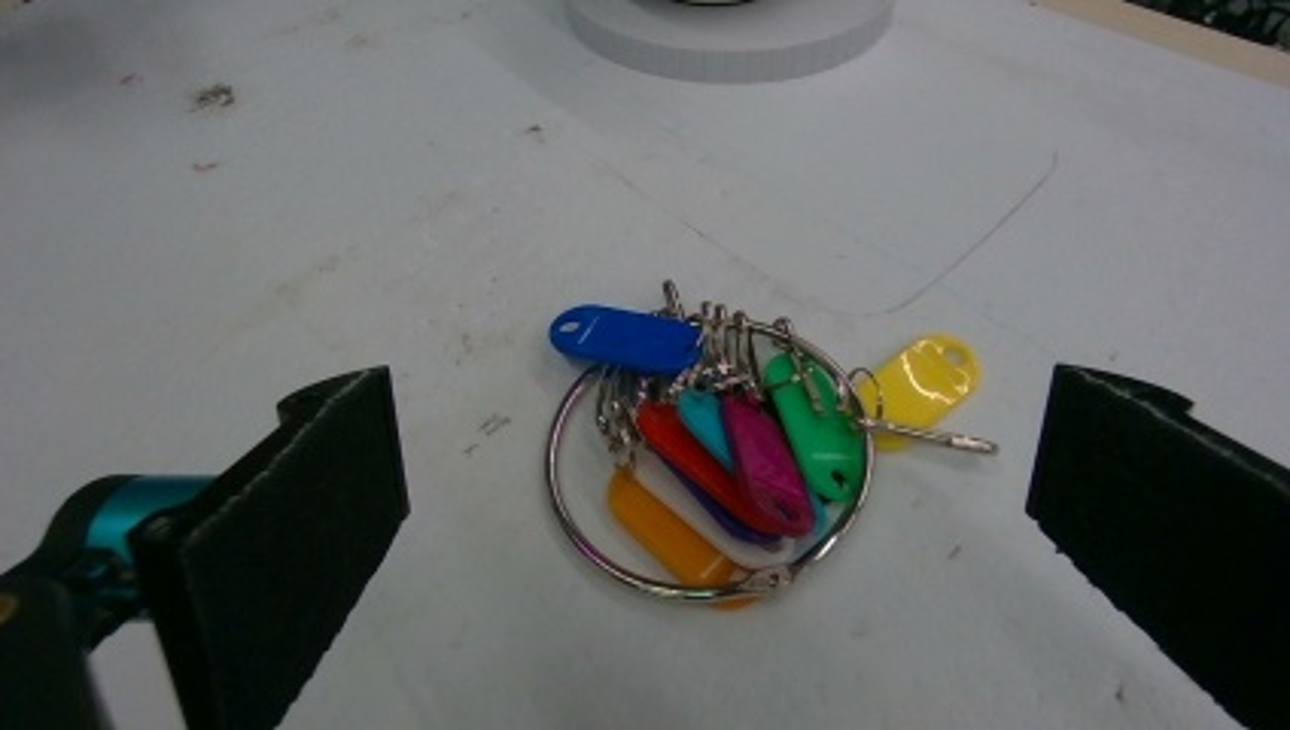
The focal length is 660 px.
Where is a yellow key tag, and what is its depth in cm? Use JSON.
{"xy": [929, 378], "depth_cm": 19.1}
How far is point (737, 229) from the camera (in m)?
0.236
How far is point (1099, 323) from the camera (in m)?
0.205
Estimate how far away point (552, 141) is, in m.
0.272
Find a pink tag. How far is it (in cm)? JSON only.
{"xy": [768, 476], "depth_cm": 15.6}
